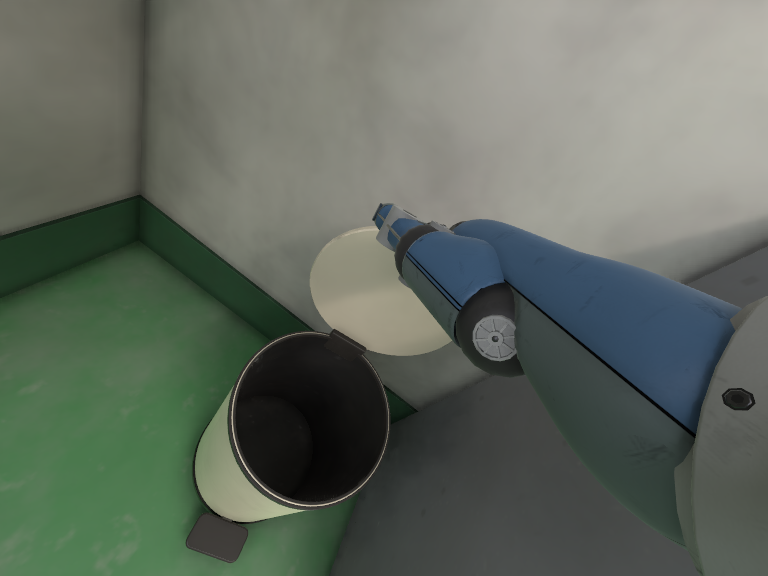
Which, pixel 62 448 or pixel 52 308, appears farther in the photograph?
pixel 52 308

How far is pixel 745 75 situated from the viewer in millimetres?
285

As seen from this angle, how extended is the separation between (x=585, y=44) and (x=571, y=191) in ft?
0.509

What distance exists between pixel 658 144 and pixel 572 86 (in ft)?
0.388

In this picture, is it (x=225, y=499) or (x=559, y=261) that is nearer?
(x=559, y=261)

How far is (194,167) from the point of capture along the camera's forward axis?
23.03 inches

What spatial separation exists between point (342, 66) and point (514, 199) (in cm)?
30.0

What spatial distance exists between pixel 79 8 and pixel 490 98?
555 mm

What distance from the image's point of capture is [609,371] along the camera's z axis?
69 mm

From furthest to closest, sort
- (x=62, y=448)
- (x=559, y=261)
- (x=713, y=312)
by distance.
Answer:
(x=62, y=448)
(x=559, y=261)
(x=713, y=312)

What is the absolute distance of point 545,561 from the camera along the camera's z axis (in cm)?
30.8

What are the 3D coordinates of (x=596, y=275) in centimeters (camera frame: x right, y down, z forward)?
(6.3, -0.4, 8.7)

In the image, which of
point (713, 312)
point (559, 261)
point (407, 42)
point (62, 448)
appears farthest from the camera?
point (62, 448)

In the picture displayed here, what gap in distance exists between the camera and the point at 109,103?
1.636 ft

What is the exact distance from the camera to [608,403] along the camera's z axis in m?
0.068

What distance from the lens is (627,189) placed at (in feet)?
1.199

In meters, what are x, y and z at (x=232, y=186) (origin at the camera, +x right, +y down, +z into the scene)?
(-0.299, -0.200, 0.578)

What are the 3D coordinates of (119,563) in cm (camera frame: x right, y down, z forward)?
(-42.2, 43.9, 46.7)

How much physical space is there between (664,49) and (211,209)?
0.740m

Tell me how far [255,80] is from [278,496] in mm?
579

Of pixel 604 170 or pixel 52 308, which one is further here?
pixel 52 308

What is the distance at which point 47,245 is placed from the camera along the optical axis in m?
0.569

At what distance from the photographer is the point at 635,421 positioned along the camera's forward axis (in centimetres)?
6.4
